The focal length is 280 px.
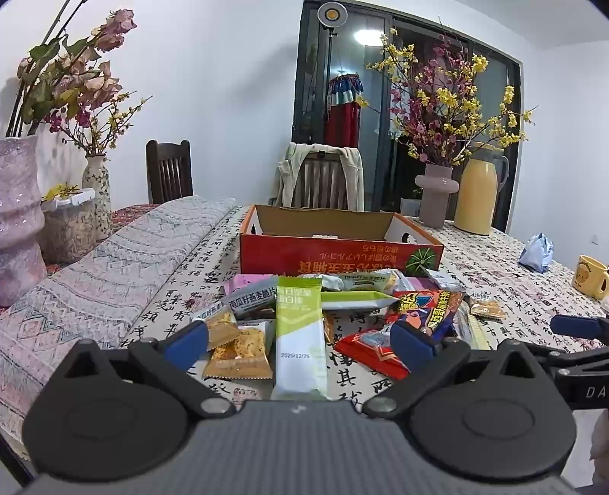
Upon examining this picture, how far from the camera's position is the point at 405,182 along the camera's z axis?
3.584 meters

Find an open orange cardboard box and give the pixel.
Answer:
[343,253]

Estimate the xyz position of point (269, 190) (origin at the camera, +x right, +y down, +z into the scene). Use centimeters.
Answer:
(-23.8, -48.5, 220.4)

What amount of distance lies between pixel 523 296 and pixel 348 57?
2392 mm

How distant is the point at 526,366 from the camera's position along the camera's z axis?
62mm

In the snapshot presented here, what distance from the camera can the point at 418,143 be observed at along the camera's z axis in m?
0.785

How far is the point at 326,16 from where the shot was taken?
1360mm

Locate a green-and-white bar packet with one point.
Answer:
(301, 343)

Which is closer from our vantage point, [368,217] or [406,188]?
[368,217]

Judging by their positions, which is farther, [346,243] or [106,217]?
[106,217]

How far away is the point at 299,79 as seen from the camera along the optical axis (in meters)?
2.006

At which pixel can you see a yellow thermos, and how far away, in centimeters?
(478, 190), 80.0 centimeters

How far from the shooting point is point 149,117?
93.0cm

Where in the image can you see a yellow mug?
[590,276]

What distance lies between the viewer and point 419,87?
76.1cm

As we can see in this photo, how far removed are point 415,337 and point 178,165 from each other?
138.3cm

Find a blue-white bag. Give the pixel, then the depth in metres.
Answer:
(537, 253), 0.537 metres

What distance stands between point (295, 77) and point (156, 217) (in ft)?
6.253

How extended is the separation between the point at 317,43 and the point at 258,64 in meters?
0.573

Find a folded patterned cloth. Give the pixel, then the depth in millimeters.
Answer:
(107, 289), 344 millimeters

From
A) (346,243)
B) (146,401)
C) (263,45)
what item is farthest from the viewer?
(263,45)

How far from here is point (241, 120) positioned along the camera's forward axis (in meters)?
1.955

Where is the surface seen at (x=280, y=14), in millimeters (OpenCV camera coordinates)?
(-160, -1946, 1716)
